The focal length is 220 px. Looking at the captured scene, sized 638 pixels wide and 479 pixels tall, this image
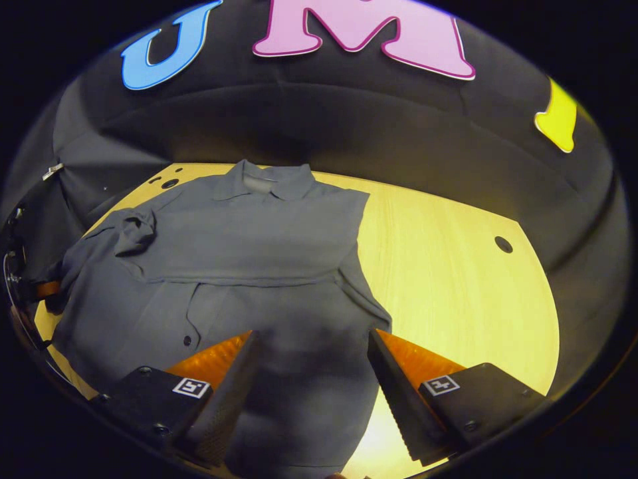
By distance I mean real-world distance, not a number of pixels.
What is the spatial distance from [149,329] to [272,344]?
17.0cm

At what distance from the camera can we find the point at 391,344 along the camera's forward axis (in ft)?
0.371

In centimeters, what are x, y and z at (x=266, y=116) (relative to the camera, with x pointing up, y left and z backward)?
(28.4, 10.5, -35.9)

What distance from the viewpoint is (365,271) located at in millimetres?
291

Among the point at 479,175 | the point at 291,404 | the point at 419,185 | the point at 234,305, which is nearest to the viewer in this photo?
the point at 291,404

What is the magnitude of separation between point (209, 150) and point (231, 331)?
0.536m

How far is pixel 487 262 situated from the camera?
304 mm

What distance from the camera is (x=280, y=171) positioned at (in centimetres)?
48.1

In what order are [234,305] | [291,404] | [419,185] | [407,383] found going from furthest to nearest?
[419,185] → [234,305] → [291,404] → [407,383]

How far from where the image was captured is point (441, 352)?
0.194m

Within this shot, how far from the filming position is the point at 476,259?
31.0 cm

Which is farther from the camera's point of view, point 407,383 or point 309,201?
point 309,201

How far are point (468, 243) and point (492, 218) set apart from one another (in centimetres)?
18.5

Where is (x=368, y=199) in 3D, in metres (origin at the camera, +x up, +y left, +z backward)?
(0.094, -0.103, -0.430)

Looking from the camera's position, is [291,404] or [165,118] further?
[165,118]

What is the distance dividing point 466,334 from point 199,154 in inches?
30.02

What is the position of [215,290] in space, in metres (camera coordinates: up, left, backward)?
(-0.074, 0.133, -0.245)

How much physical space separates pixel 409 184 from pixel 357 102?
25.2cm

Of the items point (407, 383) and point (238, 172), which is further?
point (238, 172)

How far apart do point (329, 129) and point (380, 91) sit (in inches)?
5.41

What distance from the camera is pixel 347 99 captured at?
291 millimetres

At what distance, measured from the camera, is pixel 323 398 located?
155 mm

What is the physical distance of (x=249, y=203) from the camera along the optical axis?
1.297 ft
